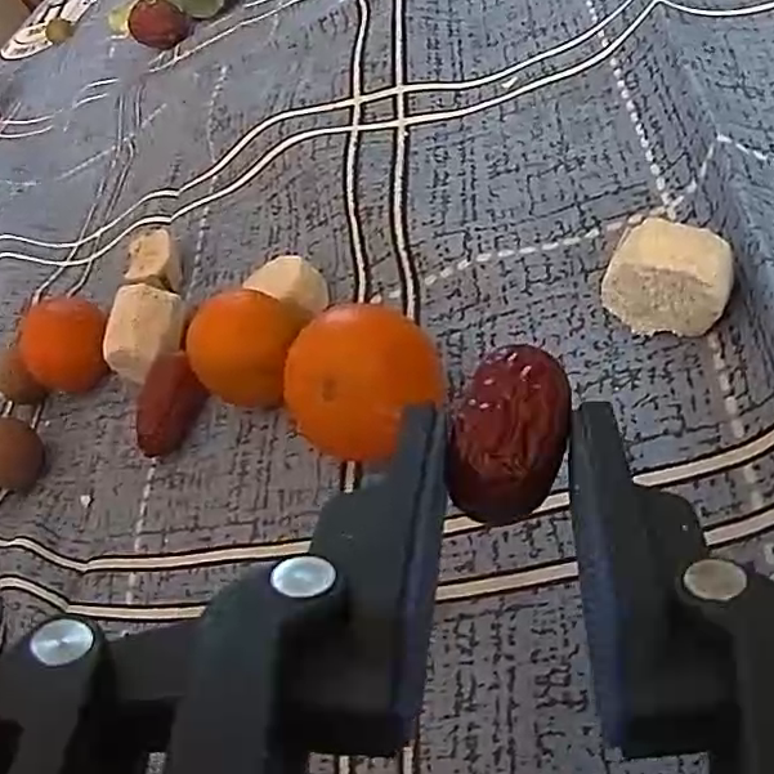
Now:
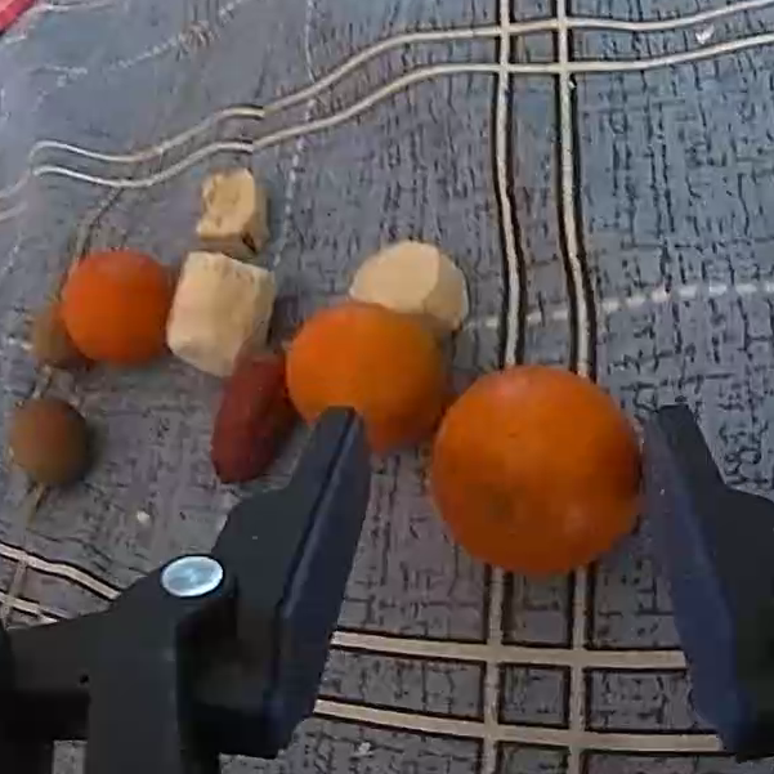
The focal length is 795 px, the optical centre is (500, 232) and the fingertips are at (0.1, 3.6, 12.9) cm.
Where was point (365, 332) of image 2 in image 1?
[240, 306]
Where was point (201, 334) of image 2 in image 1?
[127, 342]
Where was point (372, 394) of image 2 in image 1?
[247, 350]
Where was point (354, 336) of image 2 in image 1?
[232, 309]
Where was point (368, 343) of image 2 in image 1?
[243, 312]
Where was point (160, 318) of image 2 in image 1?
[96, 340]
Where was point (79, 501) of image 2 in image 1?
[34, 498]
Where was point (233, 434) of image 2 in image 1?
[151, 416]
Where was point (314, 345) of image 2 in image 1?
[203, 321]
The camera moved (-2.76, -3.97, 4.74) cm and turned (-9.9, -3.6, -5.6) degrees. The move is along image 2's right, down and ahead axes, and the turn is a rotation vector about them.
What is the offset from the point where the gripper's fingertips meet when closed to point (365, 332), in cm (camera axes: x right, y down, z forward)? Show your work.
In image 1: (240, 306)
Lens distortion: small
Without the rotation = (240, 306) rotated by (9.9, 3.6, 5.6) degrees = (295, 145)
Disparity in y = 145 - 332 = -187 px
Pixels from centre = 145 - 232 = -87 px
Depth = (focal length × move down - pixels from centre × move ahead) / disparity = (795 × (-3.97) - (-87) × 4.74) / (-187) = (-3156.15 - (-412.38)) / (-187) = -2743.77 / (-187) = 14.7 cm
Right of the camera = (x - centre x) × depth / focal length = (365 - 500) × 14.7 / 795 = -2.5 cm
Down from the camera = (y - centre y) × depth / focal length = (332 - 232) × 14.7 / 795 = 1.8 cm
From the fingertips = (right, down, depth) - fingertips = (-2.5, 1.8, 14.7) - (0.1, 3.6, 12.9) = (-2.6, -1.8, 1.8) cm
Between the fingers? no
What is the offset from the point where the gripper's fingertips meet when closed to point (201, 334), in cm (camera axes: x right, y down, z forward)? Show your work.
In image 1: (127, 342)
Lens distortion: large, but it has little effect on this depth
Without the rotation = (127, 342) rotated by (9.9, 3.6, 5.6) degrees = (186, 170)
Disparity in y = 170 - 334 = -164 px
Pixels from centre = 170 - 232 = -62 px
Depth = (focal length × move down - pixels from centre × move ahead) / disparity = (795 × (-3.97) - (-62) × 4.74) / (-164) = (-3156.15 - (-293.88)) / (-164) = -2862.27 / (-164) = 17.5 cm
Right of the camera ≈ -7.0 cm
Down from the camera ≈ 2.4 cm
From the fingertips = (right, down, depth) - fingertips = (-7.0, 2.4, 17.5) - (0.1, 3.6, 12.9) = (-7.1, -1.2, 4.6) cm
Between the fingers? no
